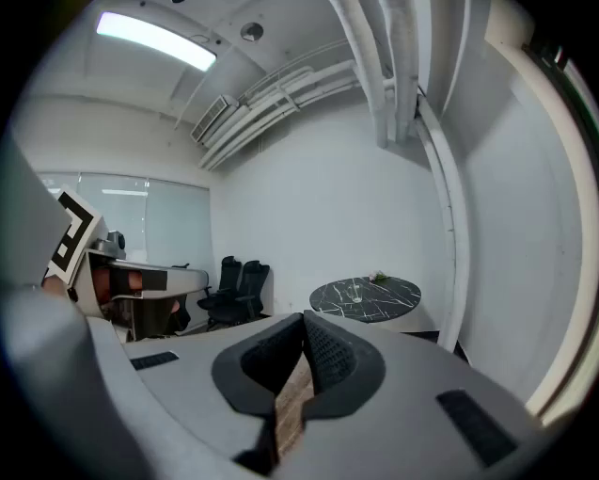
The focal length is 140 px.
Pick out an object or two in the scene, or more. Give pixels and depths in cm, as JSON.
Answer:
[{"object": "cup", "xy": [356, 293], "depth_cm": 100.7}]

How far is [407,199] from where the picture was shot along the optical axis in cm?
115.9

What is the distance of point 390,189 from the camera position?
1.235m

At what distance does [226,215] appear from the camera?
8.578ft

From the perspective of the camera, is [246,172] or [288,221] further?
[246,172]

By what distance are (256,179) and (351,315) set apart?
7.387ft

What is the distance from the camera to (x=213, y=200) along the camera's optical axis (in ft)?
8.514

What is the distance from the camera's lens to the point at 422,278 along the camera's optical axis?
110.2 cm

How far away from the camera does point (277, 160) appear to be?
6.344ft

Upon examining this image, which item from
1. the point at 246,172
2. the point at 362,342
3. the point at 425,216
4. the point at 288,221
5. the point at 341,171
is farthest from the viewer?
the point at 246,172

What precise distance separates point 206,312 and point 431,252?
3413 millimetres

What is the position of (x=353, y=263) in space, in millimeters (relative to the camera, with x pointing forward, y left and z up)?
(1461, -574, -248)

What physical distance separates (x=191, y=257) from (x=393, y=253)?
2.964 meters

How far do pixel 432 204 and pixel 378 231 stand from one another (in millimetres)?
597

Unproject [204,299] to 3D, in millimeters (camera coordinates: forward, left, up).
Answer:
(1918, 1497, -937)

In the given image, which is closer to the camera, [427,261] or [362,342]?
[362,342]

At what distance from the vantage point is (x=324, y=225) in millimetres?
1609

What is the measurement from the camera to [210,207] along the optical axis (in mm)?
2532
